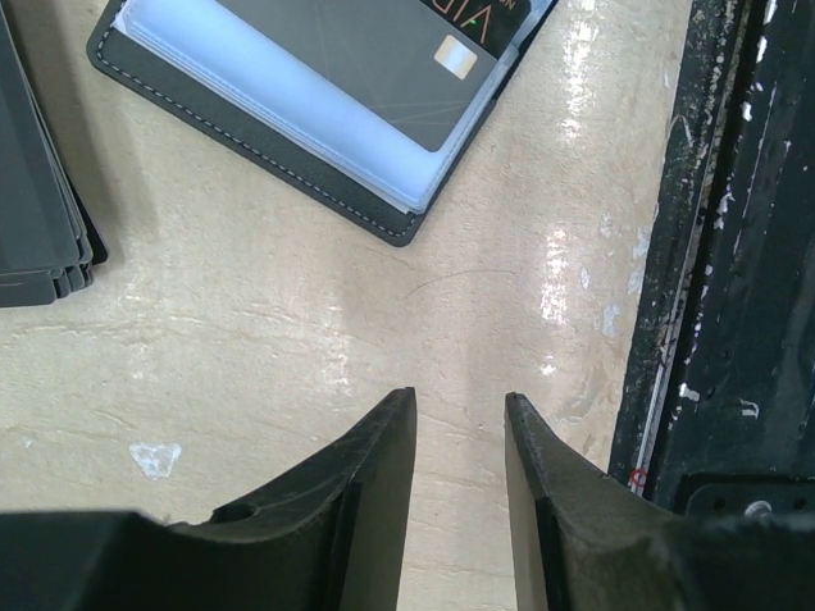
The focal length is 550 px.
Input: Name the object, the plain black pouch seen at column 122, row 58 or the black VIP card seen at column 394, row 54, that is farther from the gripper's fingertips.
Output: The plain black pouch.
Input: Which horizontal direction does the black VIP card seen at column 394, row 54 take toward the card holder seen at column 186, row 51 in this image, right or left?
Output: Left.
